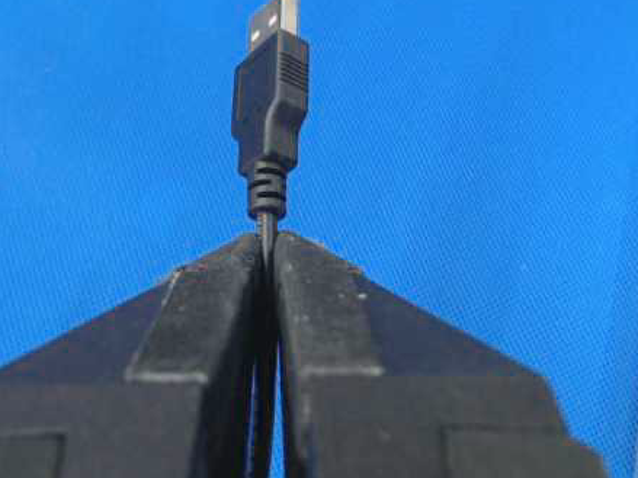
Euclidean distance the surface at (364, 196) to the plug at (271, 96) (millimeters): 97
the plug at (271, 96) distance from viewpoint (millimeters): 164
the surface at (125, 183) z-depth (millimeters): 260
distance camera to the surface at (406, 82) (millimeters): 276
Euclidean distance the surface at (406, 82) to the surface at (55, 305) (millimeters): 118
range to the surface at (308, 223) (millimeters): 252
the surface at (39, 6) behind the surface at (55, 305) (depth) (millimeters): 48
